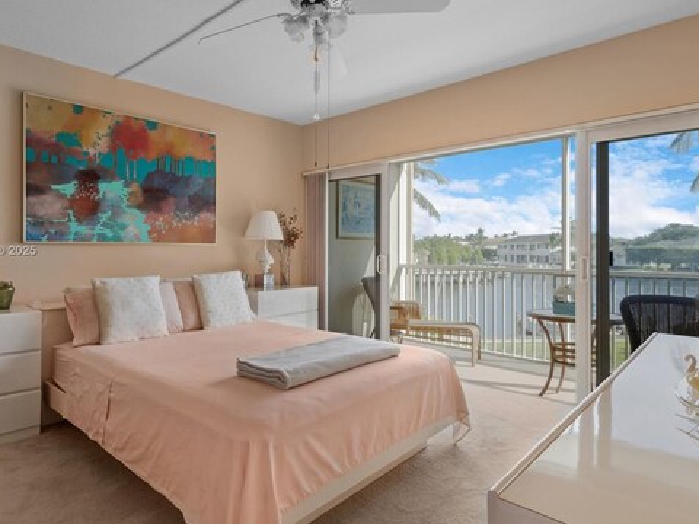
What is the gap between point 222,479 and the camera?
5.16 ft

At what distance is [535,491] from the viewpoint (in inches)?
32.5

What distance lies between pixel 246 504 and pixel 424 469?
4.33 feet

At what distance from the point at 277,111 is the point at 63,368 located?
3145 mm

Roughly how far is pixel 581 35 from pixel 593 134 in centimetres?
69

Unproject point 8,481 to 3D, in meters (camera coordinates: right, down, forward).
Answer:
(-1.82, 1.16, 2.23)

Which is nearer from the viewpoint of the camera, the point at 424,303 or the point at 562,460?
the point at 562,460

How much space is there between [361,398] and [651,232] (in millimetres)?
2544

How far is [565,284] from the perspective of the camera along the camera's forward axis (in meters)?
4.79

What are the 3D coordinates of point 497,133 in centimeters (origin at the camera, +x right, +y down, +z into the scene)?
(119, -105, 366)

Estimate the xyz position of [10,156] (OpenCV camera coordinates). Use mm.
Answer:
(-2453, -765, 2981)

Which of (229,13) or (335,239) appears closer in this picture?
(229,13)

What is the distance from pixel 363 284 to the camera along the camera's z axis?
15.8 feet

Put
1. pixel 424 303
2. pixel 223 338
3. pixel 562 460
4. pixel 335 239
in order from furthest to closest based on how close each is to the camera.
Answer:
pixel 424 303
pixel 335 239
pixel 223 338
pixel 562 460

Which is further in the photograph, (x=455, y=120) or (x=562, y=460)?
(x=455, y=120)

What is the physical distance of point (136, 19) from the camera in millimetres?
2624

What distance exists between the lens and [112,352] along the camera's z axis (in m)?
2.55

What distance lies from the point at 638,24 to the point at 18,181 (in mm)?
4368

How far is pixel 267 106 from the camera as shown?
14.5ft

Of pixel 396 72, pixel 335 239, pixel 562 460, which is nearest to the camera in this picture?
pixel 562 460

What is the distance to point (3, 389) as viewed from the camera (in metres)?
2.62

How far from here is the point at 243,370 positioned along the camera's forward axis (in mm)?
2127

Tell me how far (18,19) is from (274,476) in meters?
3.08
